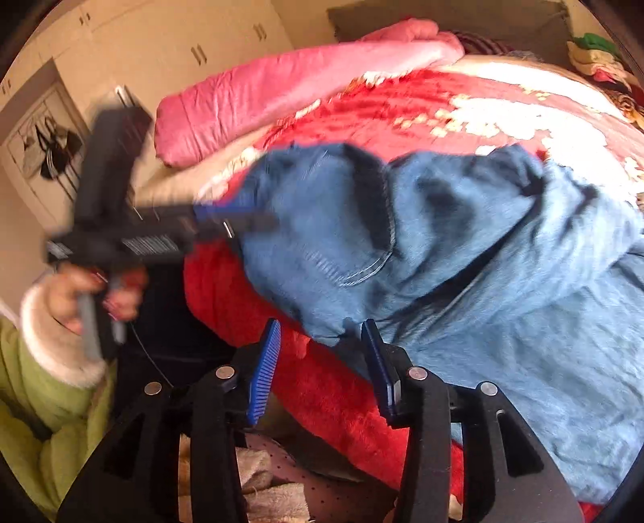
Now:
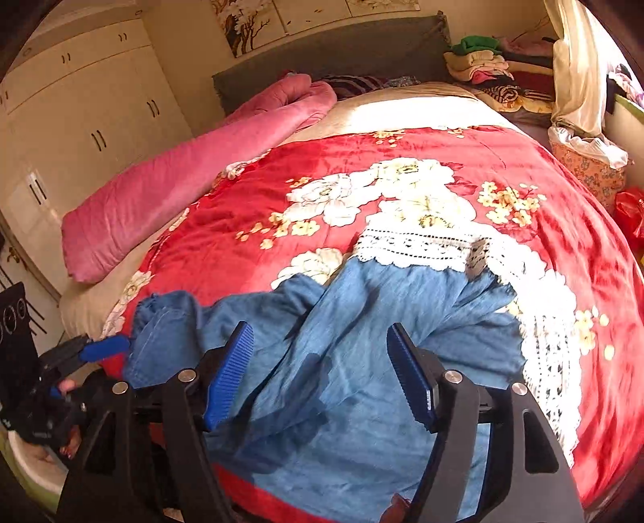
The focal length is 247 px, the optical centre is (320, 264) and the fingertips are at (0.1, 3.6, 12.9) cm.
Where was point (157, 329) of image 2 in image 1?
[316, 171]
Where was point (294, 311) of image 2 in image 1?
[515, 180]
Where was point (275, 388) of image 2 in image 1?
[525, 240]
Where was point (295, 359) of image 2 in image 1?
[548, 209]
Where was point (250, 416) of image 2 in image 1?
[478, 278]
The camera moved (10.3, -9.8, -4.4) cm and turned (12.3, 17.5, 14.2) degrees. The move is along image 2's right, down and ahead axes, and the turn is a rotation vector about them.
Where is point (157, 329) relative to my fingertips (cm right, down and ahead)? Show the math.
Same point in image 1: (316, 171)
Lens distortion: too large to triangulate
Estimated depth ≈ 23.8 cm
Right of the camera ≈ -19.2 cm
Down from the camera ≈ 7.7 cm
Offset = (right, down, depth) − fingertips = (-19.2, 7.7, 23.8) − (0.1, 3.6, 12.9) = (-19.3, 4.1, 10.9) cm
If I closed now, would that point be between the fingertips? no
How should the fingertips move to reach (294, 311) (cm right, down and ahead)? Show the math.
Same point in image 1: (515, 180)
Lens distortion: too large to triangulate
Estimated depth ≈ 22.0 cm
Right of the camera = (x − centre x) × depth / focal length = (294 − 320) × 22.0 / 247 = -2.3 cm
Down from the camera = (y − centre y) × depth / focal length = (311 − 264) × 22.0 / 247 = 4.2 cm
Offset = (right, down, depth) − fingertips = (-2.3, 4.2, 22.0) − (0.1, 3.6, 12.9) = (-2.4, 0.6, 9.1) cm
If I closed now, would that point be between the fingertips? no
